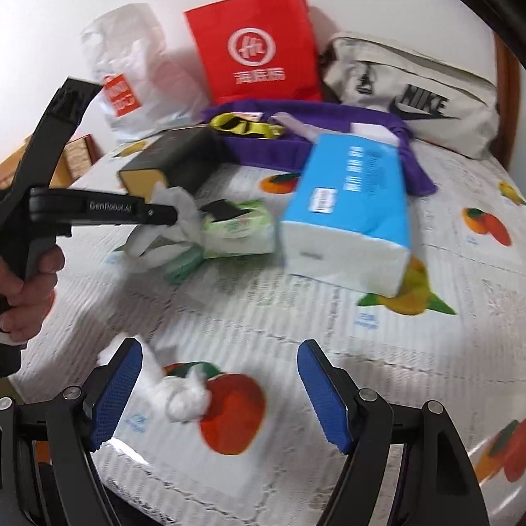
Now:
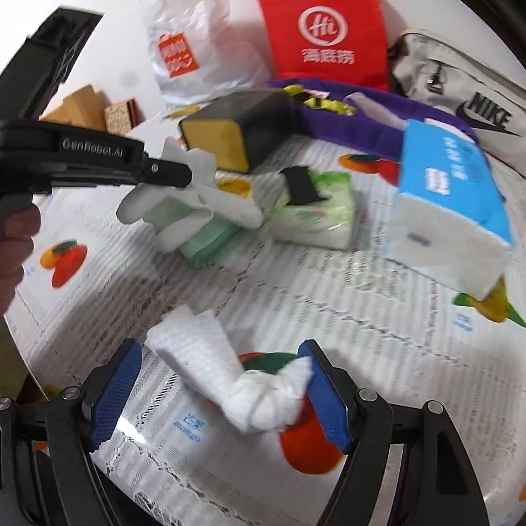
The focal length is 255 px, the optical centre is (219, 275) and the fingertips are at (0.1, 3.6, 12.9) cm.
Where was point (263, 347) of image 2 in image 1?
[183, 359]
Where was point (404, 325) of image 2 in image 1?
[302, 331]
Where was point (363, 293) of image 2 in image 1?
[264, 307]
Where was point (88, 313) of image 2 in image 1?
[61, 344]
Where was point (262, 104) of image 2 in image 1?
[186, 146]
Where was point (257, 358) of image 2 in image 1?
[178, 367]
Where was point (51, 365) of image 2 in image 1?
[35, 389]
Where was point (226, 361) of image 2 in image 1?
[151, 371]
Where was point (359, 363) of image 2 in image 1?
[260, 367]
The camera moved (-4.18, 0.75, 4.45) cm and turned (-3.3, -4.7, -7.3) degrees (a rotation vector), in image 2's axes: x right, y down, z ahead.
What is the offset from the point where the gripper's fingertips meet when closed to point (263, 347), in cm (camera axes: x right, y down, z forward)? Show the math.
In image 1: (183, 359)
Lens distortion: small
Corrected for the turn = (183, 359) rotated by (3.3, 4.7, 7.3) degrees = (195, 339)
Parallax in x = 195 - 263 = -68 px
Pixels from centre = 195 - 219 = -24 px
Depth = (focal length * move right - pixels from centre * move ahead) / parallax = (255 * (-4.18) - (-24) * 4.45) / (-68) = (-1065.9 - (-106.8)) / (-68) = -959.1 / (-68) = 14.1 cm
Right of the camera ~ 2.5 cm
Down from the camera ~ 4.2 cm
Offset = (right, down, depth) - fingertips = (2.5, 4.2, 14.1) - (0.1, 3.6, 12.9) = (2.4, 0.6, 1.2) cm
Between the fingers? maybe
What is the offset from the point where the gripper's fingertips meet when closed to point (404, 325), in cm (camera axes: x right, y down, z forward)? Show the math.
In image 1: (302, 331)
Lens distortion: too large to triangulate
Estimated depth ~ 11.6 cm
Right of the camera ~ 10.6 cm
Down from the camera ~ 2.9 cm
Offset = (right, down, depth) - fingertips = (10.6, 2.9, 11.6) - (0.1, 3.6, 12.9) = (10.5, -0.7, -1.3) cm
Between the fingers? no
